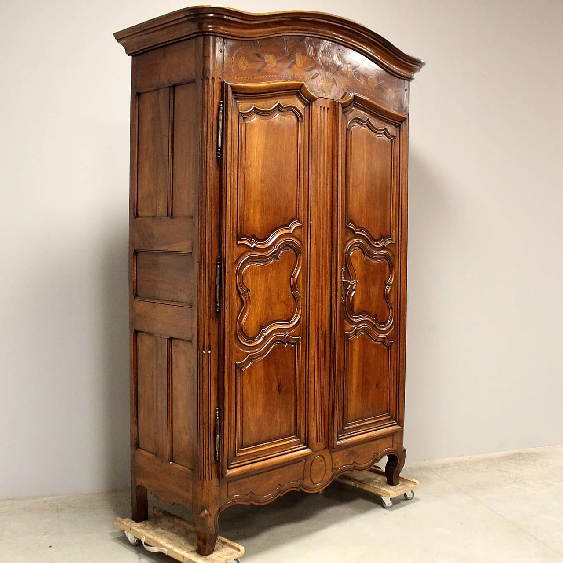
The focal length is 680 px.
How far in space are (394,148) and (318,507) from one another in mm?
1817

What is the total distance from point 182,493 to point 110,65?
2.09m

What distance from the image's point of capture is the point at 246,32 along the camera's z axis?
2.58 m

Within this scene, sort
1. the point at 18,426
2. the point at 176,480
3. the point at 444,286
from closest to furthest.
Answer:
the point at 176,480
the point at 18,426
the point at 444,286

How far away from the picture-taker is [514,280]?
434 cm

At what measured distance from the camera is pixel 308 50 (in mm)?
2818

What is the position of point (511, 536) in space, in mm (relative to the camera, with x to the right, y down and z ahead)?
(1051, 1165, 3082)

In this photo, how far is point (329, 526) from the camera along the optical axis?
3.15 metres

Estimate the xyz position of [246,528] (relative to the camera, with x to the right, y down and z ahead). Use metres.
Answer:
(-0.16, 1.13, 3.09)

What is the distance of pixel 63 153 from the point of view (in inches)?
131

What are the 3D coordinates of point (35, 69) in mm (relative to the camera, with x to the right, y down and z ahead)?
(-1187, -1022, 3258)

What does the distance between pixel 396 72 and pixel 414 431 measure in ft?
6.94

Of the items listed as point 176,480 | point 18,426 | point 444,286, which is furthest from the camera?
point 444,286

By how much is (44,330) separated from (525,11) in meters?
3.45

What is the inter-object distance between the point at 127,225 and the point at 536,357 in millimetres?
2755

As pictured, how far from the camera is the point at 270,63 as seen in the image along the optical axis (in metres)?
2.70

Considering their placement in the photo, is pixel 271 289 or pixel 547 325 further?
pixel 547 325

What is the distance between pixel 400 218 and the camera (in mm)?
3363

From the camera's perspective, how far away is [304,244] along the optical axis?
2.88 metres

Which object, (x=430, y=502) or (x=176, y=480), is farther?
(x=430, y=502)

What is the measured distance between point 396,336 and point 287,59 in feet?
4.75

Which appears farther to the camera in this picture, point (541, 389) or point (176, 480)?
point (541, 389)

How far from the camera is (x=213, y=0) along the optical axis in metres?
3.56
